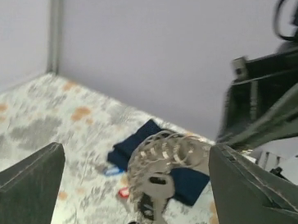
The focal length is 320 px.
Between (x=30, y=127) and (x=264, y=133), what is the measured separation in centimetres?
67.5

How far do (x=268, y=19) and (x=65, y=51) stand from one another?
63.8 cm

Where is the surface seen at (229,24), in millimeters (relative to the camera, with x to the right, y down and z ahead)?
(201, -217, 796)

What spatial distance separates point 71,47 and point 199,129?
1.607ft

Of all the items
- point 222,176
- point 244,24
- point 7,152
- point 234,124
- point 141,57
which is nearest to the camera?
point 222,176

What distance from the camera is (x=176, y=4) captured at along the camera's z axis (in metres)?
0.833

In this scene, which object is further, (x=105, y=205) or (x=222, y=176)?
(x=105, y=205)

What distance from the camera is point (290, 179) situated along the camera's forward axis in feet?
1.762

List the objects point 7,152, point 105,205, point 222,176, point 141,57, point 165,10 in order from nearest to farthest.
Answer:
1. point 222,176
2. point 105,205
3. point 7,152
4. point 165,10
5. point 141,57

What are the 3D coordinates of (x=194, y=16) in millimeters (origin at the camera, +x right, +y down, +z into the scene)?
(117, -246, 826)

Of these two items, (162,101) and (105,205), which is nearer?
(105,205)

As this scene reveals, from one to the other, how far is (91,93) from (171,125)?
26.6 cm

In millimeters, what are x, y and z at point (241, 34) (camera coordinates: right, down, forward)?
(228, -191, 793)

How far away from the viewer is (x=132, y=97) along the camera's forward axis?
1.010 m

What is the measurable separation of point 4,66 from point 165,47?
0.465m

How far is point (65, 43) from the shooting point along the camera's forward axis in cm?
104.5

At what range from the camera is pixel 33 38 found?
0.975 meters

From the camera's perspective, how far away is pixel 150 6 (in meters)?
0.869

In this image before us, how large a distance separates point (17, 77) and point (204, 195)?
2.160 feet

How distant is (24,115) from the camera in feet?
2.709

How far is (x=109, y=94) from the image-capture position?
3.431ft

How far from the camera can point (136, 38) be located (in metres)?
0.924
